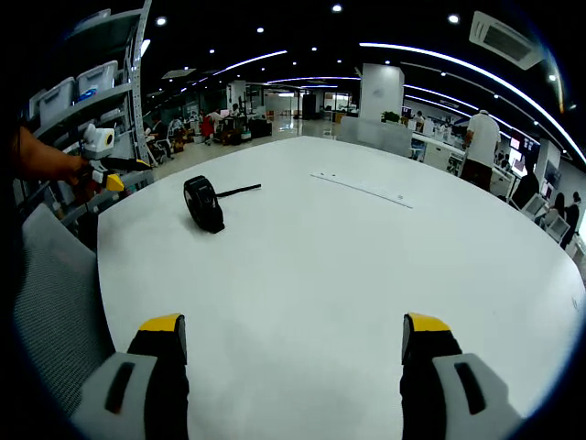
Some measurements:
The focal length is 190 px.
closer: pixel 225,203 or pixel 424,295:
pixel 424,295
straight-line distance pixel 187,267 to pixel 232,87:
268.3 inches
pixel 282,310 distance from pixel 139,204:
20.1 inches
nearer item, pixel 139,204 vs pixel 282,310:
pixel 282,310
